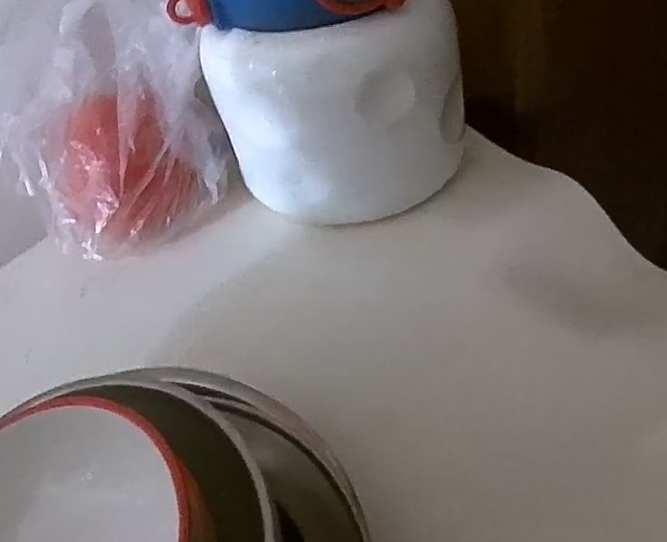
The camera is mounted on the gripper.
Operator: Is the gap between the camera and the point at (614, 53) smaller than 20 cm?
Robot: No.
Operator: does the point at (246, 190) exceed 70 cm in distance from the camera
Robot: No.
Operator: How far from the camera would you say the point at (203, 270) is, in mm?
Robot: Approximately 309 mm.
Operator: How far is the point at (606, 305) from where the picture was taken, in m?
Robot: Approximately 0.253 m.
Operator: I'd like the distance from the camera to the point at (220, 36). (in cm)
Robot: Approximately 26.5 cm.
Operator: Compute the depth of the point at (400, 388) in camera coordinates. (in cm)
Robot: Approximately 24.6 cm.
